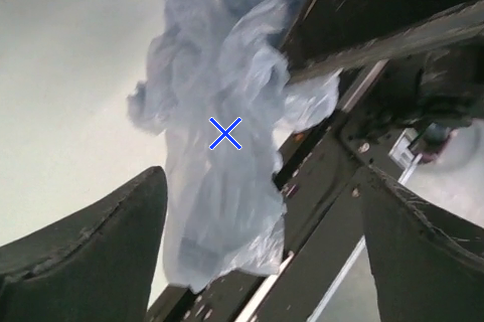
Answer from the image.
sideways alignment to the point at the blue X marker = left: 0.012 m
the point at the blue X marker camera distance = 0.149 m
